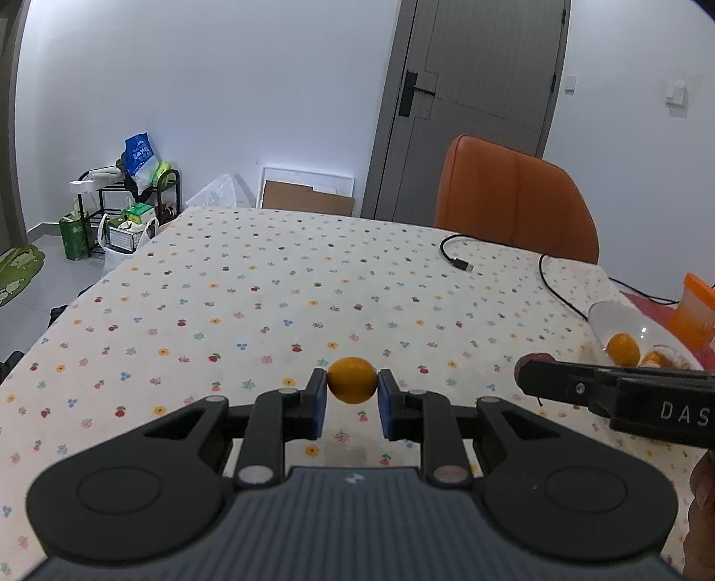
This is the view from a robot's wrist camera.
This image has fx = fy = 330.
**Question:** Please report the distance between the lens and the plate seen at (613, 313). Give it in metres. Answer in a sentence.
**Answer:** The depth of the plate seen at (613, 313) is 0.290 meters.

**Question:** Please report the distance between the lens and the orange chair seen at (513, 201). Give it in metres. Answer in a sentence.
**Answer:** The depth of the orange chair seen at (513, 201) is 0.634 meters.

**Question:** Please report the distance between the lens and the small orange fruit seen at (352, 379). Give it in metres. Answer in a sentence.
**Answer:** The depth of the small orange fruit seen at (352, 379) is 0.145 meters.

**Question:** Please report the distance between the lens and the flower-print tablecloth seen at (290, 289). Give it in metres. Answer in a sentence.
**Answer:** The depth of the flower-print tablecloth seen at (290, 289) is 0.285 meters.

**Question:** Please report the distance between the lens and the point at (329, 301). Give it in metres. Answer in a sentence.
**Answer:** The depth of the point at (329, 301) is 0.279 meters.

